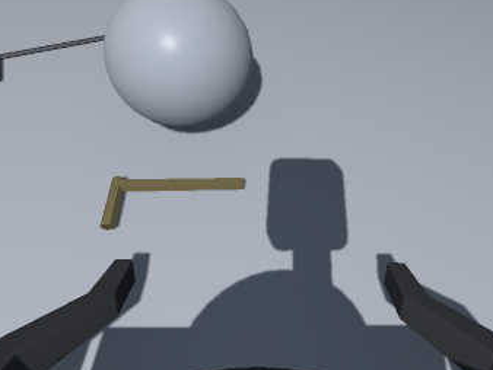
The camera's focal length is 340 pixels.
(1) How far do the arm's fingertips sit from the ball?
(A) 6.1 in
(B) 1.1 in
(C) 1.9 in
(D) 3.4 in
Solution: (D) 3.4 in
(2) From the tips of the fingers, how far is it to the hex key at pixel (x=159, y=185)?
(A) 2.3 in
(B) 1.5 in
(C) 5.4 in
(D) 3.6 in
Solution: (A) 2.3 in
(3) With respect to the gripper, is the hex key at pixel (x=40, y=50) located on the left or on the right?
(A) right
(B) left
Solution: (B) left
